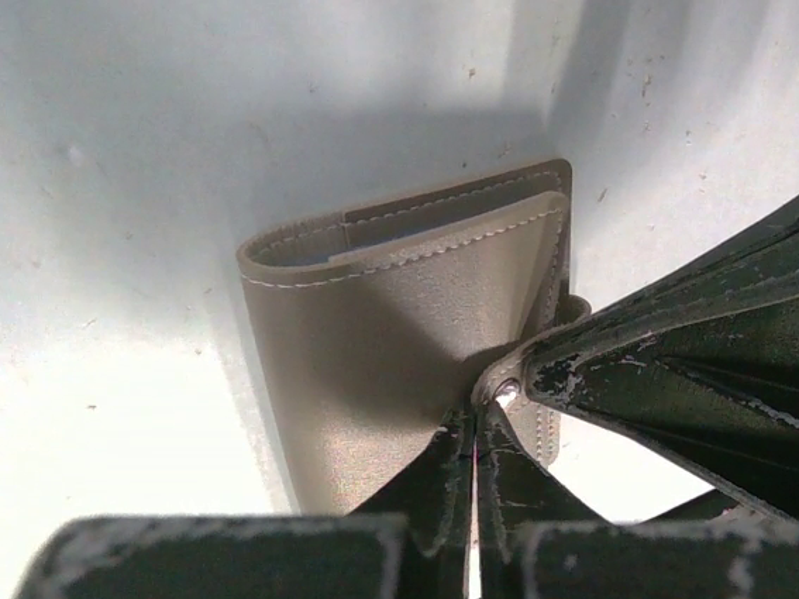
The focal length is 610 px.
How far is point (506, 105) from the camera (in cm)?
13.2
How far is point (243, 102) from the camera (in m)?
0.10
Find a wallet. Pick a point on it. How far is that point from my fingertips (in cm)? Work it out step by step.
Where the fingertips would meet: at (476, 416), depth ≈ 14.9 cm
Wallet: at (402, 288), depth ≈ 12.1 cm
Ahead = object depth − fingertip depth = 12.1 − 14.9 = -2.8 cm
Right of the fingertips ≈ -1.4 cm
Down from the fingertips ≈ -2.9 cm
Distance = √(ahead² + right² + down²) = √((-2.8)² + (-1.4)² + (-2.9)²) = 4.3 cm
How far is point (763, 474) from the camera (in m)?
0.13
